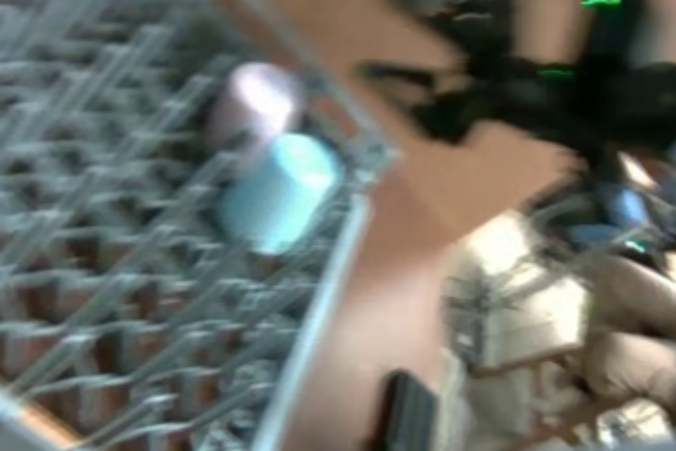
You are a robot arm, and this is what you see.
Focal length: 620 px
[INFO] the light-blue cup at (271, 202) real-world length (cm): 10.6
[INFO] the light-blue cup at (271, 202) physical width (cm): 6.4
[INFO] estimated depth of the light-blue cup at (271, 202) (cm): 49.2
